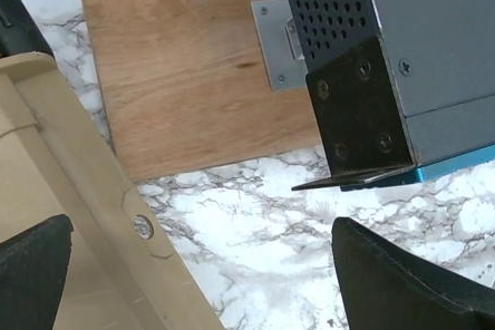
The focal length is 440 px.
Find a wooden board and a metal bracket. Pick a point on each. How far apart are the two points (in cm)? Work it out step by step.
Wooden board: at (191, 102), depth ≈ 43.3 cm
Metal bracket: at (282, 54), depth ≈ 46.4 cm
Gap across the image ≈ 11.0 cm
Depth gap = 46.4 − 43.3 = 3.1 cm
Total distance = √(gap across the image² + depth gap²) = √(11.0² + 3.1²) = 11.4 cm
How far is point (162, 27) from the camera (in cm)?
43.4
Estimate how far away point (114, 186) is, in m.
0.236
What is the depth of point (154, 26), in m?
0.432
